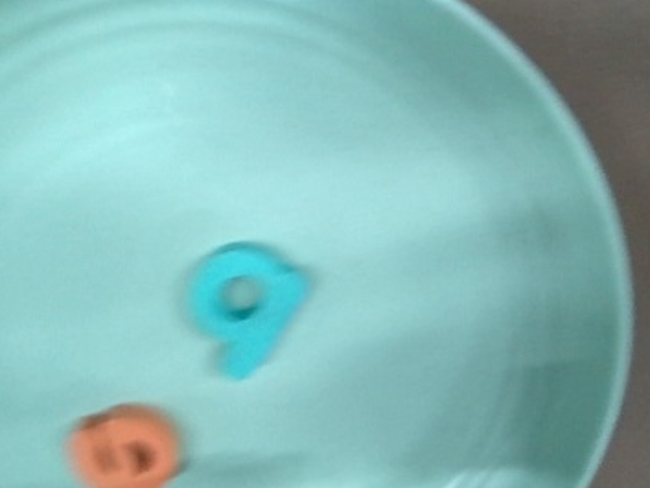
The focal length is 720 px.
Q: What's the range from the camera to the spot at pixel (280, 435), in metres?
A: About 0.190 m.
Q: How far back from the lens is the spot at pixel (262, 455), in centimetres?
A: Approximately 19.2 cm.
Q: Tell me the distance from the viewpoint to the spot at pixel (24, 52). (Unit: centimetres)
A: It's about 15.4 cm away.
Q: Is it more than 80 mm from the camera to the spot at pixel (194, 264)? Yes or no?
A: Yes.
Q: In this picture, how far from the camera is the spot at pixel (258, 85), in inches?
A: It's roughly 6.4 in from the lens.
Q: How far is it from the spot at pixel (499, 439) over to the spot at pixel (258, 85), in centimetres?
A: Close to 11.1 cm.
